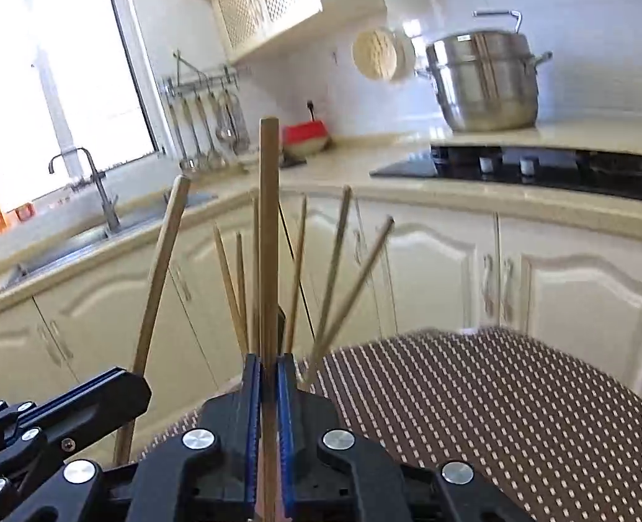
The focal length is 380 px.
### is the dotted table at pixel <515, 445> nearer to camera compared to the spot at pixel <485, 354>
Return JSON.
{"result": true}

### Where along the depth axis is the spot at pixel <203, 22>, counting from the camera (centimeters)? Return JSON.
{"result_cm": 145.5}

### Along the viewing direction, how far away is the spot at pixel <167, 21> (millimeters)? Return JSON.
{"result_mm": 1361}

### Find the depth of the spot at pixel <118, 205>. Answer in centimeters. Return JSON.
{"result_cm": 140.7}

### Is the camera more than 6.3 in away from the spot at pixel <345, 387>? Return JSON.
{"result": true}

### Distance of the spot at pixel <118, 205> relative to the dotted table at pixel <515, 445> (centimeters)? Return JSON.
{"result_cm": 156.3}

